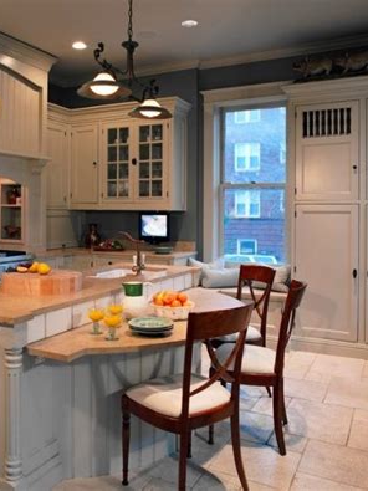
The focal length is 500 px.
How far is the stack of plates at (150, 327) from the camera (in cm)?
237.3
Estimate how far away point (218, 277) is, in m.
5.055
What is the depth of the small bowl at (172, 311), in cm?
263.7
